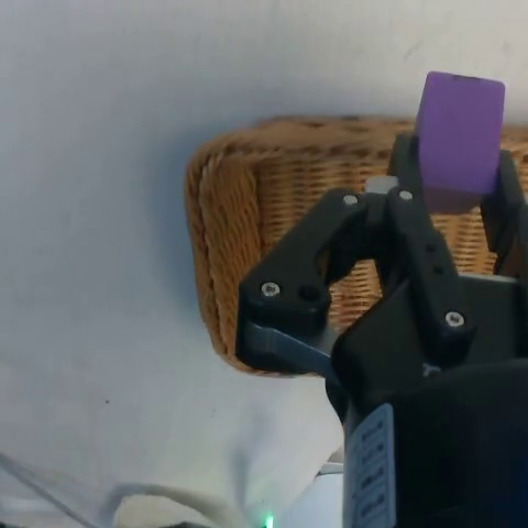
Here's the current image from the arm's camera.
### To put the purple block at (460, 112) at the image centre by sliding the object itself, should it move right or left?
left

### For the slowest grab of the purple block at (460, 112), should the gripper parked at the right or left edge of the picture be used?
left

